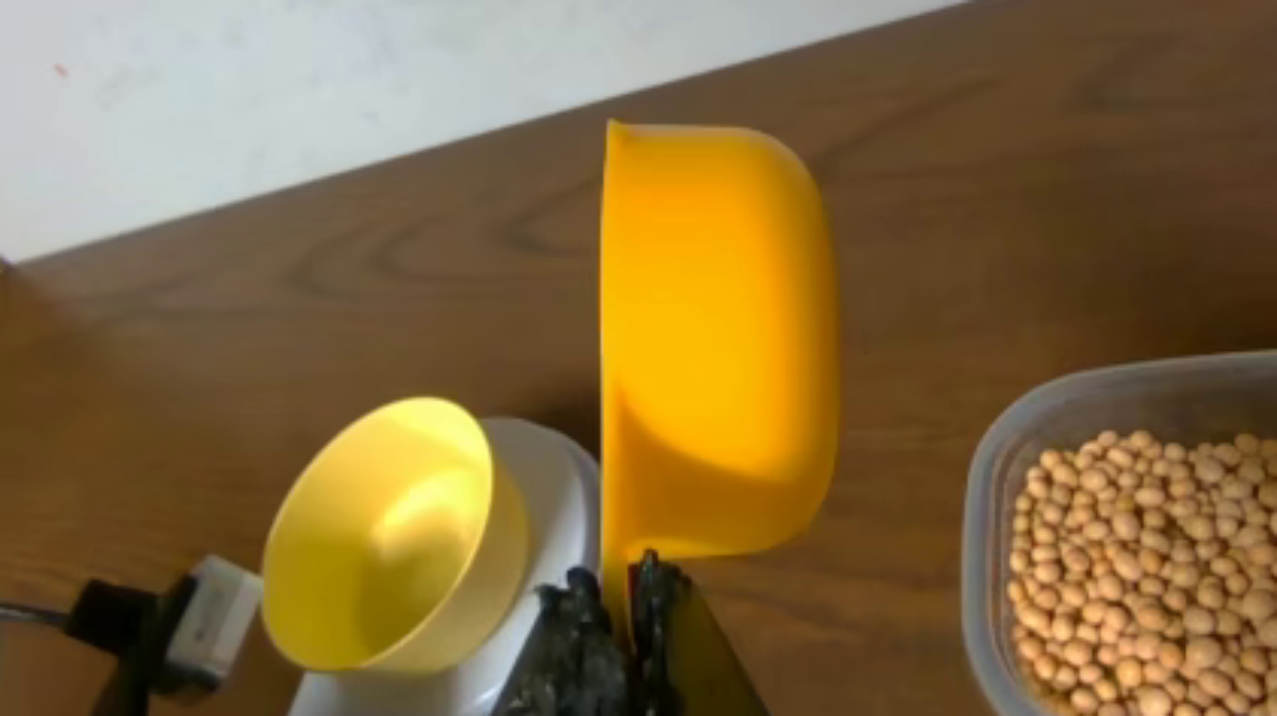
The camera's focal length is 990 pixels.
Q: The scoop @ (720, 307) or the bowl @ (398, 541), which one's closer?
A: scoop
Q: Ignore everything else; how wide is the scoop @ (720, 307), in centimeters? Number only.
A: 2.5
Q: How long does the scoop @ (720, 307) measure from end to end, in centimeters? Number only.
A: 4.7
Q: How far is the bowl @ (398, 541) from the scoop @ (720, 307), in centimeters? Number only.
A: 37.0
